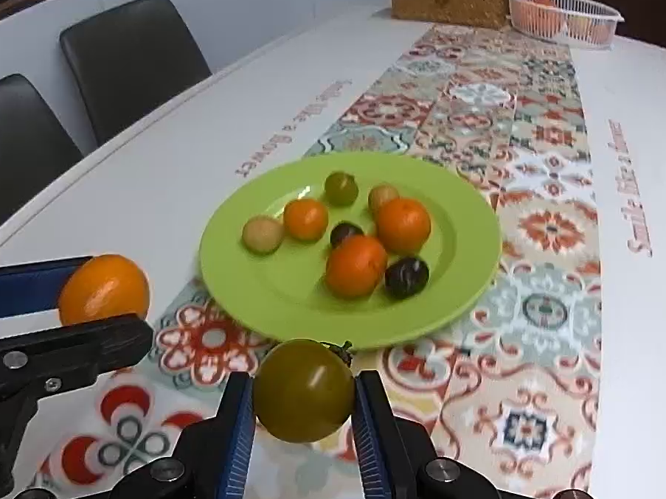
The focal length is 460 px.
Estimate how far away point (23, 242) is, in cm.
41.9
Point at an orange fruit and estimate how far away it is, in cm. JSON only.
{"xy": [110, 284], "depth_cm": 14.0}
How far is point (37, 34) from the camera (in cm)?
82.4
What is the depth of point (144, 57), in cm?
102.0
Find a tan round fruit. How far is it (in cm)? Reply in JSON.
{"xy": [261, 237], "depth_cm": 32.7}
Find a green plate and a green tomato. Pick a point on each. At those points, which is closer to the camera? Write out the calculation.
Green plate: pixel (278, 294), depth ≈ 30.1 cm
Green tomato: pixel (302, 387), depth ≈ 11.0 cm
Depths: 11.0 < 30.1
Closer to the camera: green tomato
